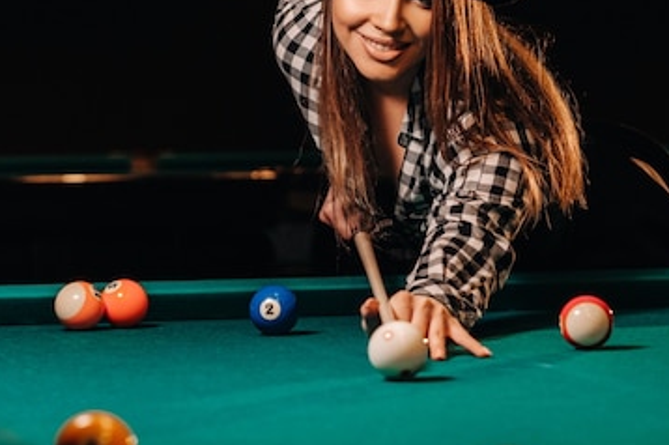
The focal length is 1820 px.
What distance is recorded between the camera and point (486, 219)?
3.21m

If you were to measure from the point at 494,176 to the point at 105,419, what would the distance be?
1605mm

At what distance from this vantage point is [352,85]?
11.6 ft

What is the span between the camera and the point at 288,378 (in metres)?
2.47

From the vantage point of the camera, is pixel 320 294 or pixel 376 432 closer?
pixel 376 432

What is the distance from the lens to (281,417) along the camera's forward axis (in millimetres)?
2170

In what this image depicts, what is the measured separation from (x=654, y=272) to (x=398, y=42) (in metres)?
0.66

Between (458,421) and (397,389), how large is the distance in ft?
0.84

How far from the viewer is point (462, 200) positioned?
3.25 metres

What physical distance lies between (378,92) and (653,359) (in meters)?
1.08

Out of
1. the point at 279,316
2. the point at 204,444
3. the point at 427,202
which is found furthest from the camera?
the point at 427,202

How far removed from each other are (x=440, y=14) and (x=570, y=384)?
39.7 inches

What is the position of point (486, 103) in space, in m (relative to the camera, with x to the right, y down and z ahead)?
(0.28, -0.22, 3.35)

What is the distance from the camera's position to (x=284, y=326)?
2938 mm

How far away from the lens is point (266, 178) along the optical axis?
5515 millimetres

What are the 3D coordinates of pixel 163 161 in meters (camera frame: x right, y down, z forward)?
(-0.61, -0.22, 6.53)

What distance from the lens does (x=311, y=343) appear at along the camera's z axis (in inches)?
112

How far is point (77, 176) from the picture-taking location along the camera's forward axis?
548 centimetres

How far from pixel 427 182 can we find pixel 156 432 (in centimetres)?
155

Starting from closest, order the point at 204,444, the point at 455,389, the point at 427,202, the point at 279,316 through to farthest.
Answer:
the point at 204,444 < the point at 455,389 < the point at 279,316 < the point at 427,202

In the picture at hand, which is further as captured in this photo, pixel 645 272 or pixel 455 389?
pixel 645 272

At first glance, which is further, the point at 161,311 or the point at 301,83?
the point at 301,83

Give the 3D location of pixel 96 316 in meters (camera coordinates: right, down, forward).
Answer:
(-0.40, 0.16, 3.04)
